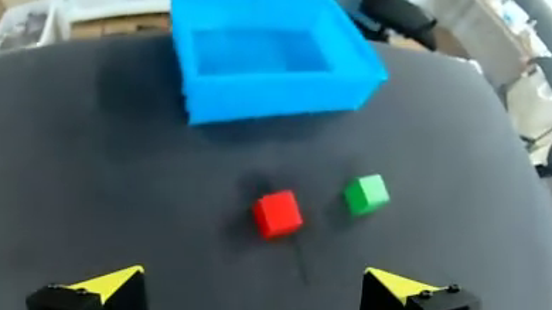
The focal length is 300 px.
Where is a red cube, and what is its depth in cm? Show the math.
Pixel: (276, 213)
Endpoints: (270, 194), (283, 234)
Span in the image = sqrt((283 - 270)^2 + (234 - 194)^2) = 42 px
Real span ≈ 3.6 cm
Distance from the camera = focal length * real span / span in the image = 300 * 3.6 / 42 = 25.7 cm
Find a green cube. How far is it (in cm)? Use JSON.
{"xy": [364, 194], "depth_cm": 28.0}
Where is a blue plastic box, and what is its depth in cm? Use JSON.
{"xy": [263, 50], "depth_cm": 38.0}
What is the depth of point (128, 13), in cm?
125.1
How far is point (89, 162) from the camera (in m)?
0.249
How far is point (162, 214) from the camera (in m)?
0.247
